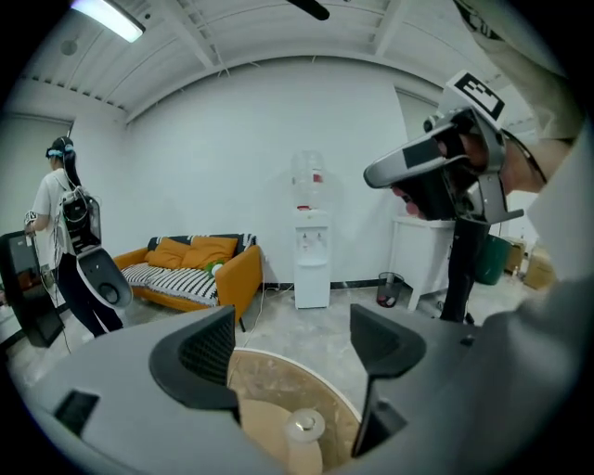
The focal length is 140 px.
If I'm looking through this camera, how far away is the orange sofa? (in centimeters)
The camera depth at the orange sofa is 118 cm.
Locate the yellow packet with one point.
There isn't a yellow packet in this view.
